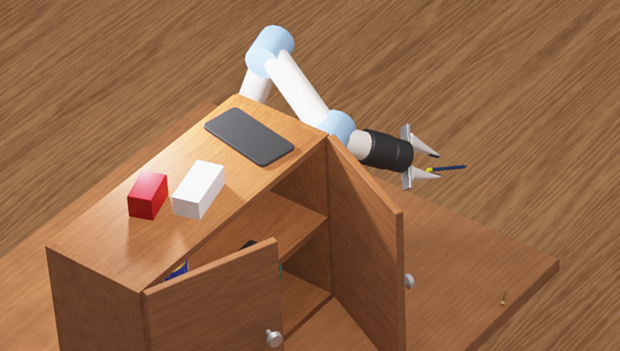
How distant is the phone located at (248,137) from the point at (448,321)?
0.50 m
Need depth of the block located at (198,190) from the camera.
4.04 m
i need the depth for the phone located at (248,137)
4.19 m
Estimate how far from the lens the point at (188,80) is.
6.18 m
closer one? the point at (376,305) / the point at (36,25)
The point at (376,305)
